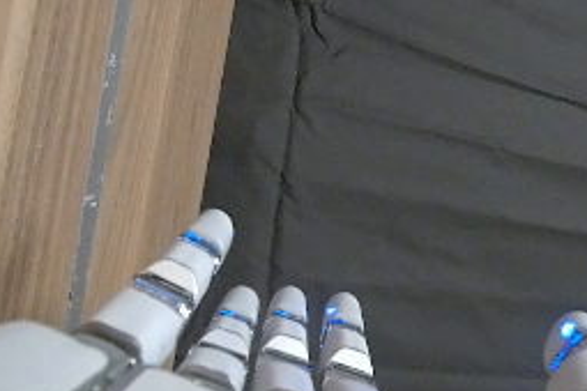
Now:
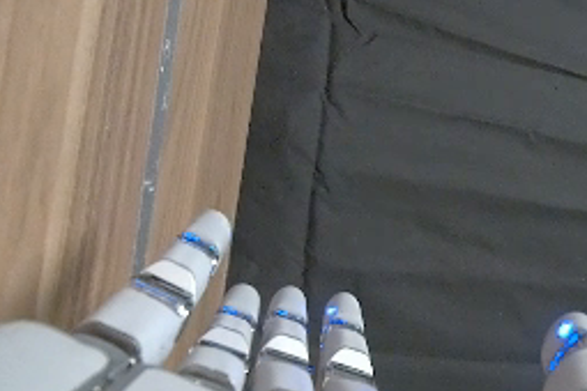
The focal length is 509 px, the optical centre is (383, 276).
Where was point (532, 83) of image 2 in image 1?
[500, 100]
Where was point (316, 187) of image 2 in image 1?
[282, 197]
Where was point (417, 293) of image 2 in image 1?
[383, 304]
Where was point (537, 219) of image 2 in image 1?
[503, 233]
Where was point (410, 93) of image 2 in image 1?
[379, 106]
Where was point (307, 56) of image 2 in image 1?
[275, 66]
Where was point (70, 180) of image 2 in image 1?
out of view
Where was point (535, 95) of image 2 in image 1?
[502, 112]
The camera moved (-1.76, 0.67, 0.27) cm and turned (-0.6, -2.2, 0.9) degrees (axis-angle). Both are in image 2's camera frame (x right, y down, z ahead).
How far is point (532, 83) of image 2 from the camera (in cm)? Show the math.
Same point in image 1: (500, 100)
Lens distortion: small, but non-square pixels can throw off triangulation
Depth ≈ 68.2 cm
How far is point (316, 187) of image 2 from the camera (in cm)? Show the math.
Same point in image 1: (282, 197)
Lens distortion: small, but non-square pixels can throw off triangulation
Depth ≈ 60.7 cm
